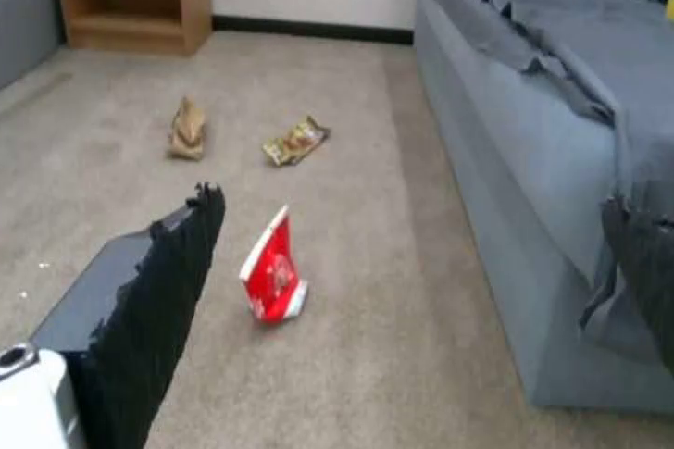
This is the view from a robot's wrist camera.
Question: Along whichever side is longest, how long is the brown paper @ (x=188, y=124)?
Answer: Approximately 14.4 cm

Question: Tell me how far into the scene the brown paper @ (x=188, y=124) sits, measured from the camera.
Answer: Approximately 104.0 cm

